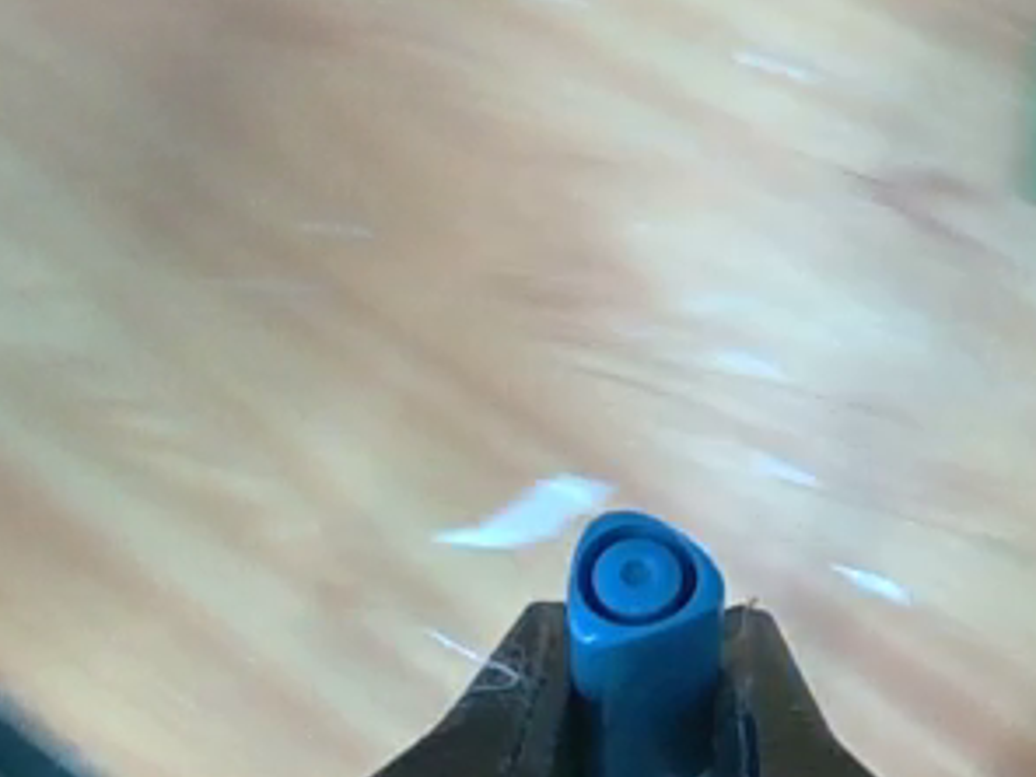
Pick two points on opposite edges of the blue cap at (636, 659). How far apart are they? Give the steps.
Actual size ≈ 1.2 cm
Opposite edges: (572, 659), (719, 659)
Apparent size = 719 - 572 = 147 px
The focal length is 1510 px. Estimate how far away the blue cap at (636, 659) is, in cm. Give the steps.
Depth = focal length · actual size / apparent size = 1510 · 1.2 / 147 = 12.3 cm
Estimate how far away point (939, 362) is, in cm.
27.1
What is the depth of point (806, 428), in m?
0.281
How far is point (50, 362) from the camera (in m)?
0.344
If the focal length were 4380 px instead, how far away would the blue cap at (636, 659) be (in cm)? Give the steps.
Depth = focal length · actual size / apparent size = 4380 · 1.2 / 147 = 35.8 cm
